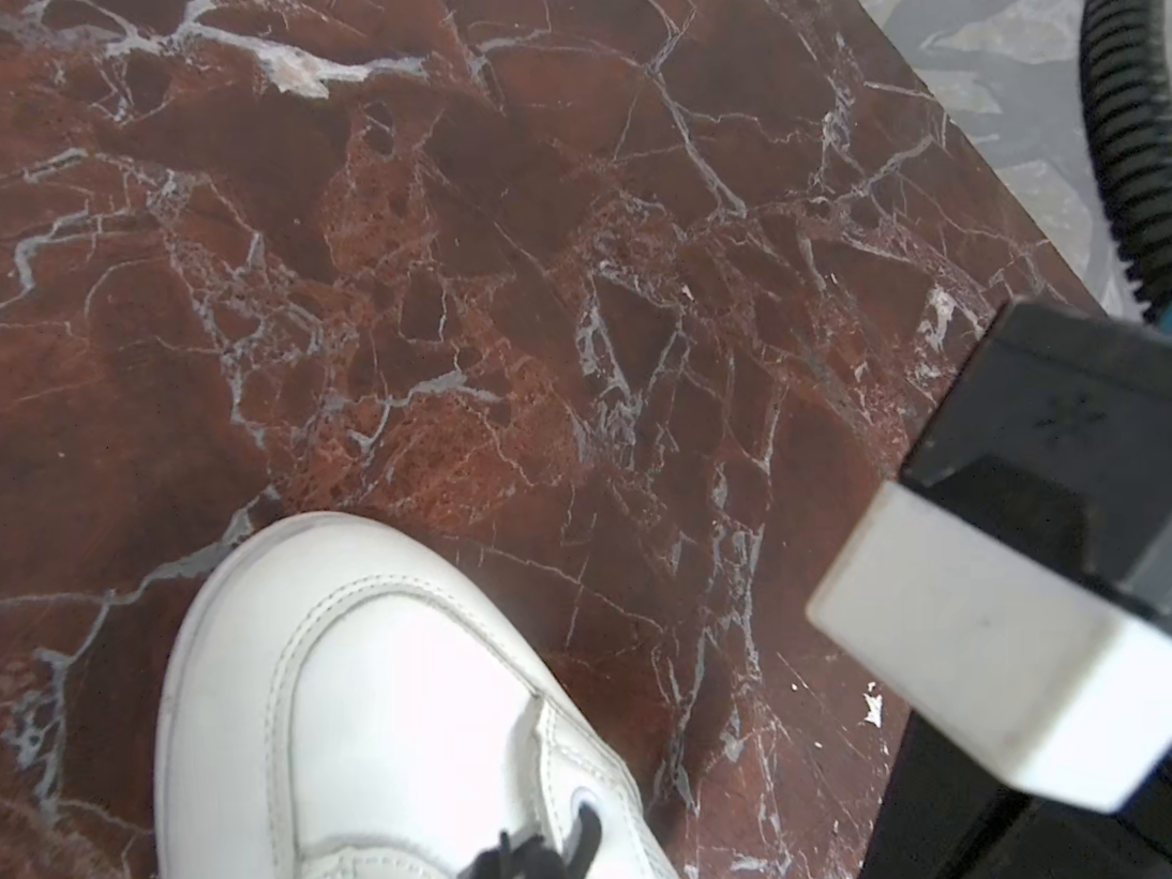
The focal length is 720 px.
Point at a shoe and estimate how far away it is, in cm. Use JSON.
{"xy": [371, 727], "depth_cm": 13.5}
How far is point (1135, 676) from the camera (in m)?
0.068
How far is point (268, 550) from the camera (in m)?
0.149
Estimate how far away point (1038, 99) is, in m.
0.527
